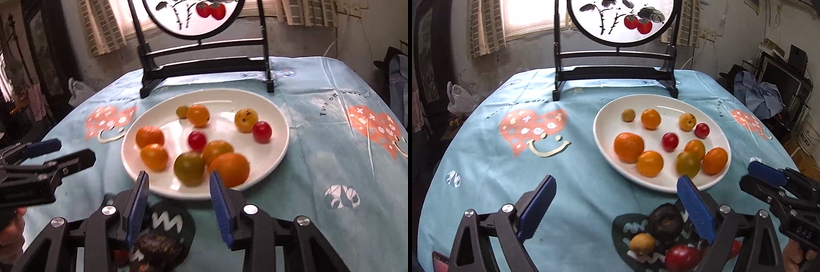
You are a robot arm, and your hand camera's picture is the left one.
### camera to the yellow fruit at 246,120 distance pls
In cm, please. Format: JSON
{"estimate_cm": 26.3}

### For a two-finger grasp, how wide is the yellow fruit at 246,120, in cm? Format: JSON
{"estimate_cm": 3.8}

